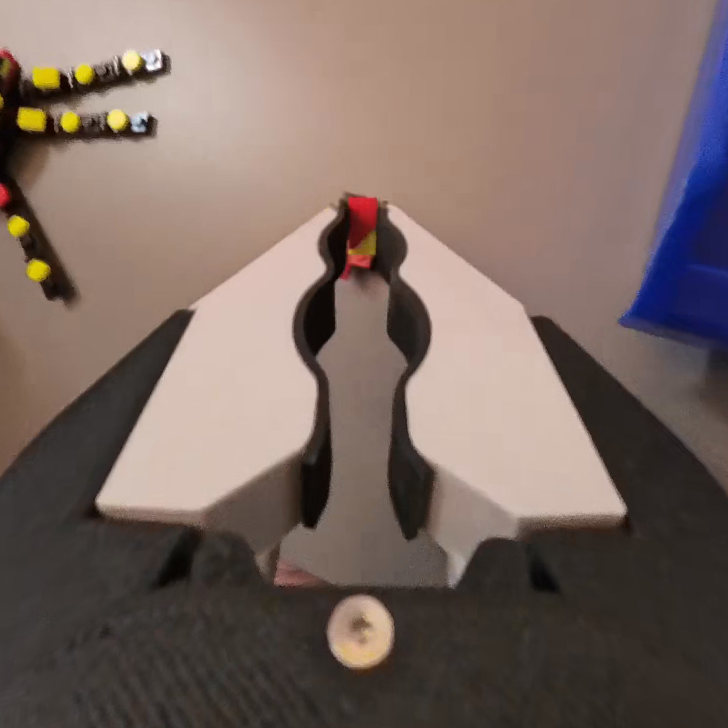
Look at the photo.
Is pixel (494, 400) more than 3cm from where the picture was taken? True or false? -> True.
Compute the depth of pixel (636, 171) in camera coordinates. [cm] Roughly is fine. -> 16cm.
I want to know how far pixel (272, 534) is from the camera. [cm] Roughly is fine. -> 8cm.
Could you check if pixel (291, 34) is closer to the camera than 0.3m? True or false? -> True.
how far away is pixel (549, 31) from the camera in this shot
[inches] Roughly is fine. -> 7in.
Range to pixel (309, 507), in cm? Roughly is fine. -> 8cm.
